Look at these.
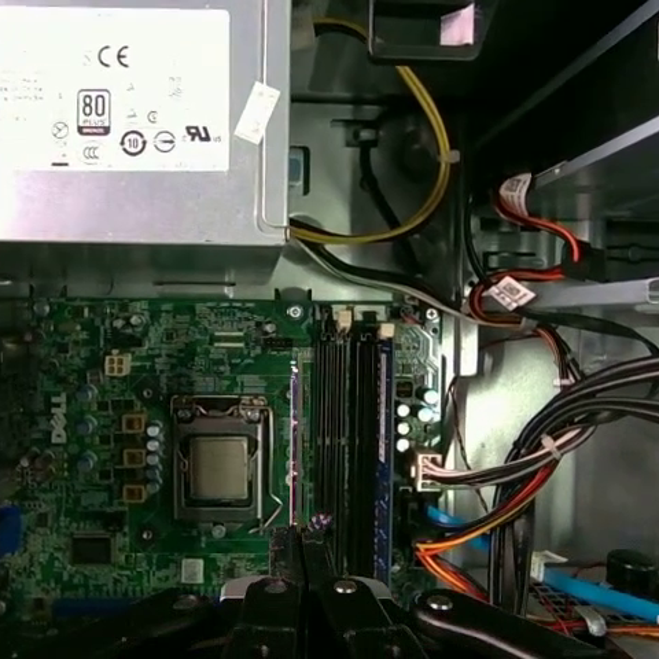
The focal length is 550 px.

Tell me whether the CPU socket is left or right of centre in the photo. left
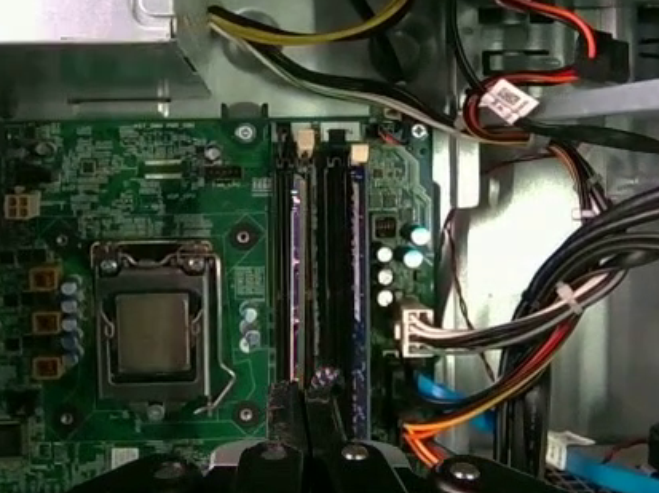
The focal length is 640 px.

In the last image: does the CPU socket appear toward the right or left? left
